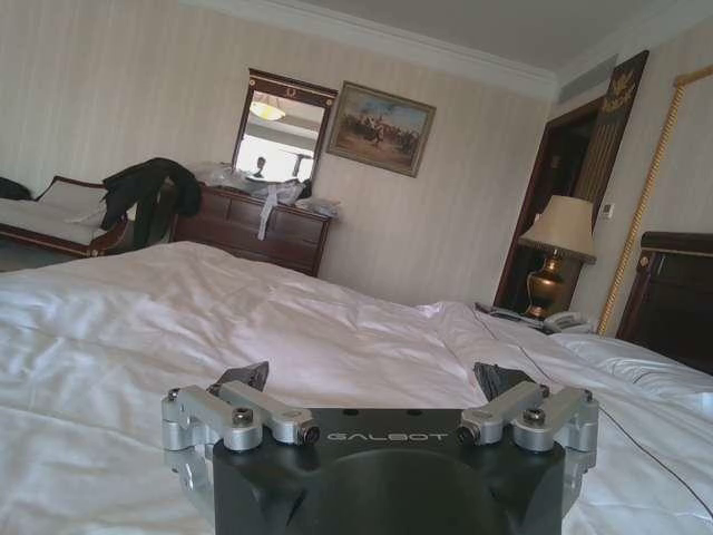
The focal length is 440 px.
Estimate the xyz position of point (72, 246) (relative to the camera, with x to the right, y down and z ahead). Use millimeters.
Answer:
(-1974, -168, 3067)

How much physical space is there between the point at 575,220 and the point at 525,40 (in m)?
1.712

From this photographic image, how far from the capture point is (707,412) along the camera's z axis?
46.19 inches

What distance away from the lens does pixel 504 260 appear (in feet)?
12.783

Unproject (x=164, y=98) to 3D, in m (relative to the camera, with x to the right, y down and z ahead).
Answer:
(-1.589, -1.464, 3.680)

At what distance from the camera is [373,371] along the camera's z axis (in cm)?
87.1

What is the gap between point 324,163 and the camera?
3.772m

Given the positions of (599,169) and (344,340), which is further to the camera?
(599,169)

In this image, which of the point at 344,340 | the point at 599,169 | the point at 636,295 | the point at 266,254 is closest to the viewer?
the point at 344,340

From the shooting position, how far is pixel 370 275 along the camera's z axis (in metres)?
3.893

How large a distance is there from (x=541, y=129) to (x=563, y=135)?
0.237 metres

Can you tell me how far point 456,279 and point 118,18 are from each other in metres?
3.629

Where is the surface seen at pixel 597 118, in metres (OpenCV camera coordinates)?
(1.631, -1.006, 2.856)

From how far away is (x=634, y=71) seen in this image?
8.487 ft

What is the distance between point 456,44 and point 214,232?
2522 mm

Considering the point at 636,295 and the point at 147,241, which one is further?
the point at 147,241

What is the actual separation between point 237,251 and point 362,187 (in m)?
1.214

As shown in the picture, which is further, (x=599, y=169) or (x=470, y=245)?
(x=470, y=245)

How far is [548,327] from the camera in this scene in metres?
2.236

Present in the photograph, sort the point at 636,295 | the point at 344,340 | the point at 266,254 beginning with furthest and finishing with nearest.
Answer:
the point at 266,254
the point at 636,295
the point at 344,340

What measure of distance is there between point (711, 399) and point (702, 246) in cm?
81.5

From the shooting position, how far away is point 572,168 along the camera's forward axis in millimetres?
3614

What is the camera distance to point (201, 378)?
2.197ft
